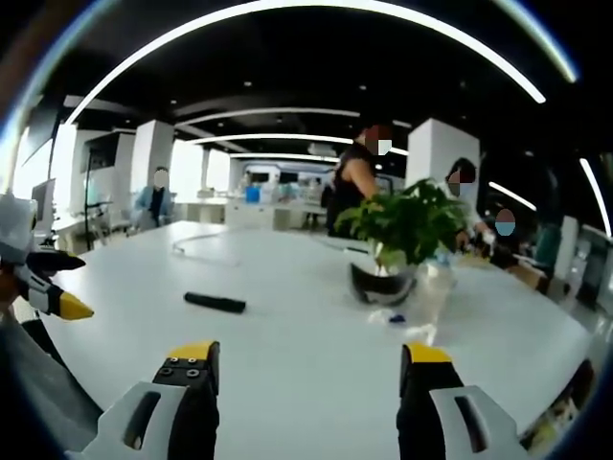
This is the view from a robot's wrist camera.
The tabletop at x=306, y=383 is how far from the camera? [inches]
roughly 9 inches
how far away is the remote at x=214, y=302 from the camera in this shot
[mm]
roughly 390 millimetres
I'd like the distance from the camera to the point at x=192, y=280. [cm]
roughly 48 centimetres
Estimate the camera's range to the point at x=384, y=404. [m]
roughly 0.20 metres
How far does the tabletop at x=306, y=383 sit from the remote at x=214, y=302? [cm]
roughly 26 centimetres
